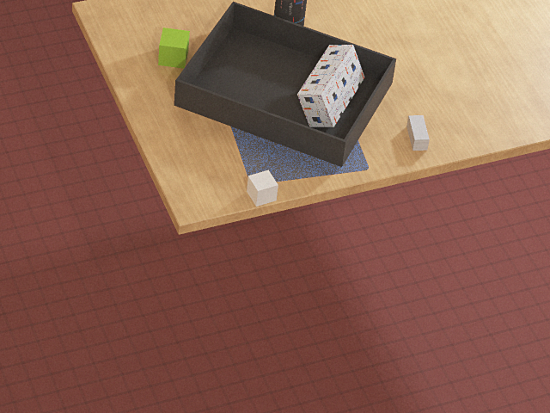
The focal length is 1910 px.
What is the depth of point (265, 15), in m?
4.310
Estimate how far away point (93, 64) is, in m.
5.543
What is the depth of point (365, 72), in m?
4.300
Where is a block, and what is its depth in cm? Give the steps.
Pixel: (174, 47)
Edges: (171, 66), (176, 29)
Span in pixels = sqrt((176 - 171)^2 + (66 - 29)^2) = 37 px
Real span ≈ 8.4 cm
Depth = focal length * real span / span in pixels = 1910 * 8.4 / 37 = 433.6 cm
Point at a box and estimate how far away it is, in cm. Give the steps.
Pixel: (331, 86)
Edges: (311, 73), (350, 98)
Span in pixels = sqrt((350 - 311)^2 + (98 - 73)^2) = 46 px
Real span ≈ 10.6 cm
Depth = focal length * real span / span in pixels = 1910 * 10.6 / 46 = 440.1 cm
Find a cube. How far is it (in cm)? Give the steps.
Pixel: (262, 188)
Edges: (257, 173), (266, 202)
Span in pixels = sqrt((266 - 257)^2 + (202 - 173)^2) = 30 px
Real span ≈ 6.5 cm
Depth = focal length * real span / span in pixels = 1910 * 6.5 / 30 = 413.8 cm
